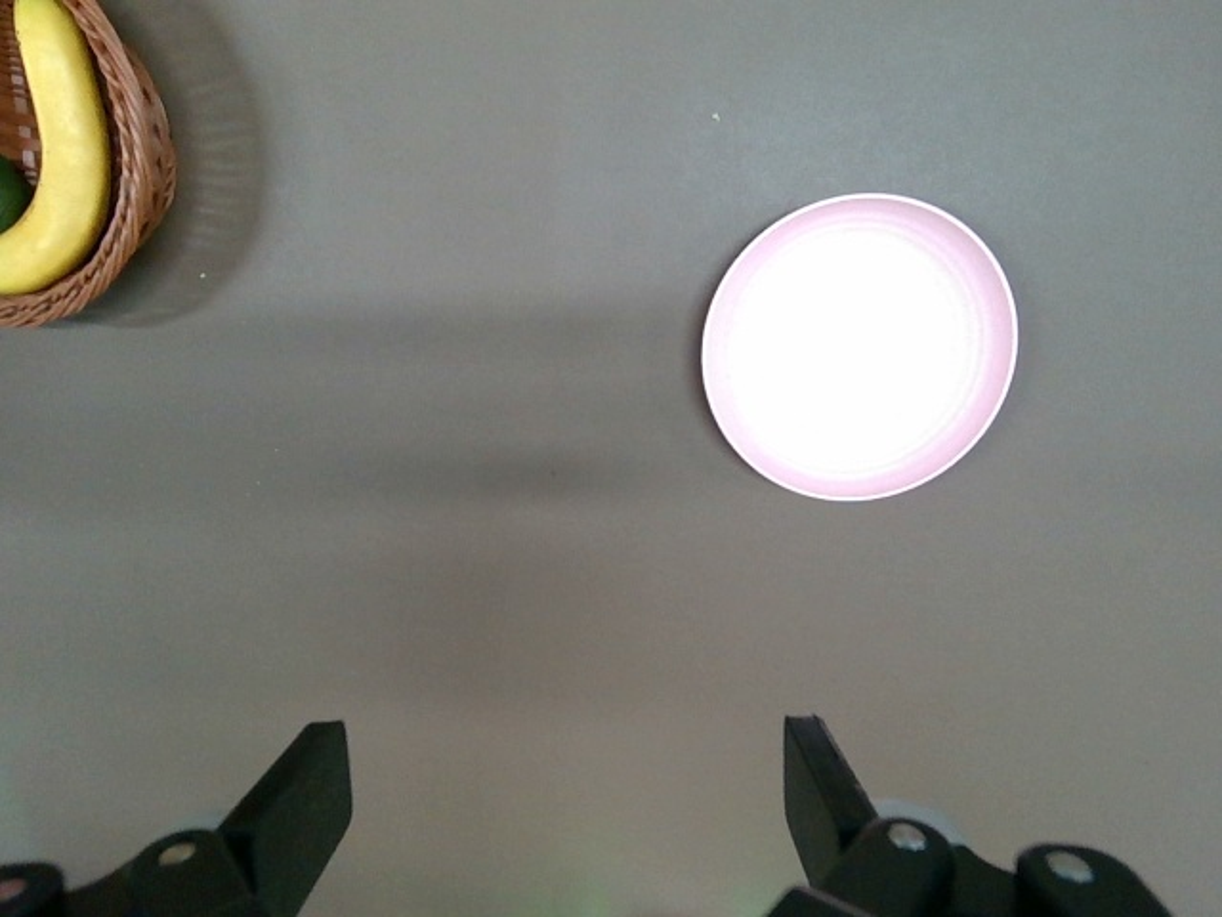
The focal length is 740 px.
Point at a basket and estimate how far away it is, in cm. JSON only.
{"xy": [142, 161], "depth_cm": 43.9}
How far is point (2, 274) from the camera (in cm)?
46.0
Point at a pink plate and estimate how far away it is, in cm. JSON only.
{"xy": [863, 325], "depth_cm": 47.9}
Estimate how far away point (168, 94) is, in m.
0.491
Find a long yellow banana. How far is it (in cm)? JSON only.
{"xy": [62, 224], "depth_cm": 46.4}
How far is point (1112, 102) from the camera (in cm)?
43.7
